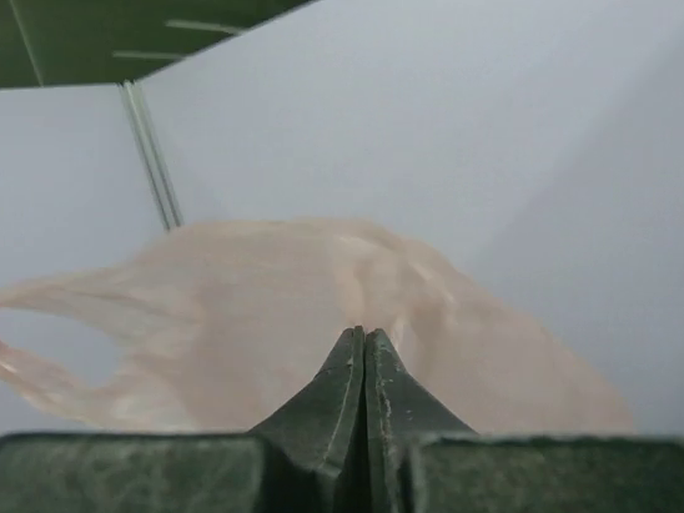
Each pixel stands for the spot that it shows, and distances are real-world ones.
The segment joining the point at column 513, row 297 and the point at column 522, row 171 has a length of 7.4 in.
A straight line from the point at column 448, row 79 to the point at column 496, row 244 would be 9.5 in long.
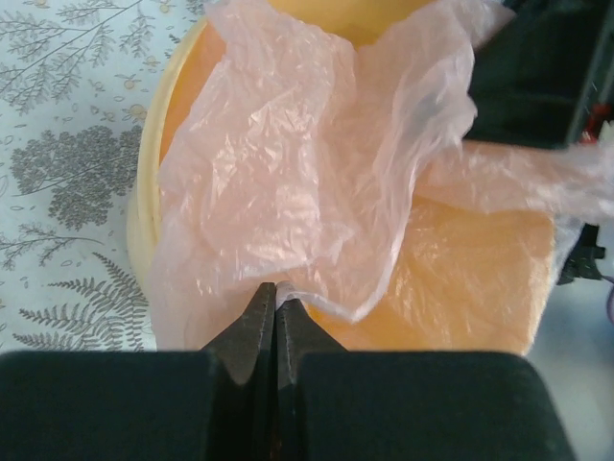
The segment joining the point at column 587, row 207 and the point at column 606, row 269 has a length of 10.9 in.
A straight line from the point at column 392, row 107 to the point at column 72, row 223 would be 11.3 in long.
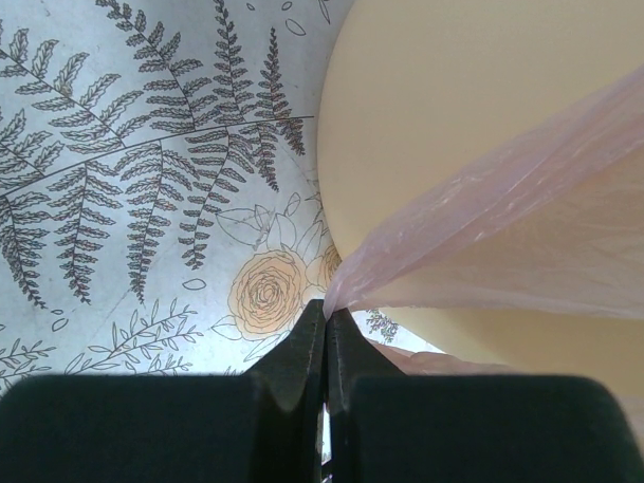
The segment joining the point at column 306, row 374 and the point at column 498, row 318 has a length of 3.6 in.
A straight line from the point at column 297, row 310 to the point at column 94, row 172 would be 4.1 in long.
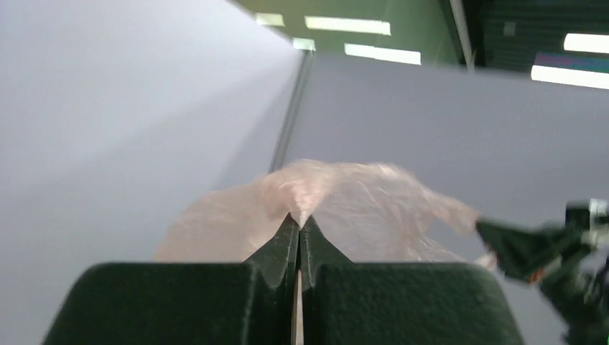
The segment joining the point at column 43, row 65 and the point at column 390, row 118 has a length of 32.0 in.
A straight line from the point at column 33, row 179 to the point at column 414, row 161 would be 34.2 in long.
